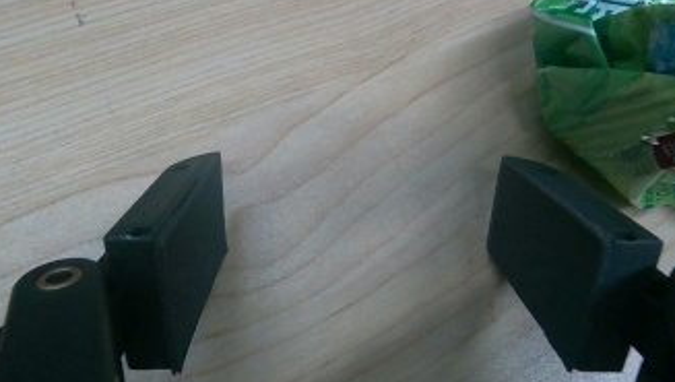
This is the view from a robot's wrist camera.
Which is farther from the spot the photo was taken from, the surface at (490, 337) or the surface at (614, 240)?
surface at (490, 337)
Need depth of the crumpled green snack packet @ (649, 71) from the camera. In centimeters, please. Number only.
8
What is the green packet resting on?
A wooden surface
Along the viewing direction, how far away is the surface at (583, 252)? In centimeters, please. Number only.
7
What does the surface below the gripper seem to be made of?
It seems to be made of light wood, or something with a wood-grain finish.
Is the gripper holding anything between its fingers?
No, the gripper is open and there is nothing between its fingers.
